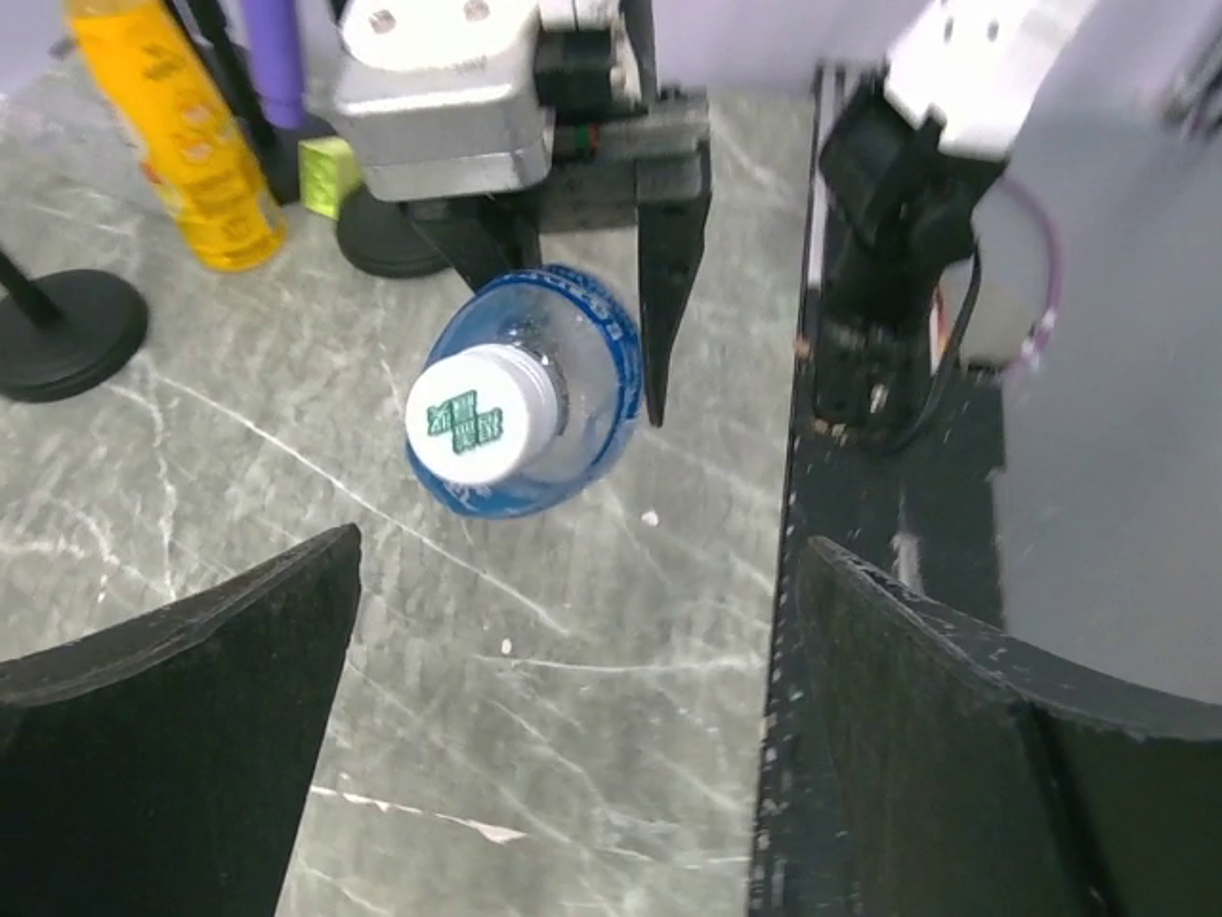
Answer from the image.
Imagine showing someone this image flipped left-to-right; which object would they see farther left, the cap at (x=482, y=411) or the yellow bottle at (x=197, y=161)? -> The cap.
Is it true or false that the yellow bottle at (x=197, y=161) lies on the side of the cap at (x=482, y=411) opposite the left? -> False.
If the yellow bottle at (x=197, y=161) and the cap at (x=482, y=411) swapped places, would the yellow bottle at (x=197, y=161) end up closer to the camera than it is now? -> Yes.
